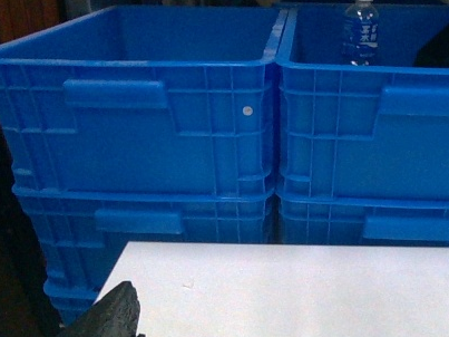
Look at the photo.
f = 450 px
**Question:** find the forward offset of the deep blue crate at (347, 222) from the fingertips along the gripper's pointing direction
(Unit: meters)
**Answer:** Moving straight along its axis, the tool tip reaches the level of the deep blue crate at (347, 222) after 0.374 m.

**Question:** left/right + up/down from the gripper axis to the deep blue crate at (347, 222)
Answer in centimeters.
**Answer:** Aligning the claw with the deep blue crate at (347, 222) in gripper coordinates takes 6.3 cm to the right and 23.0 cm down.

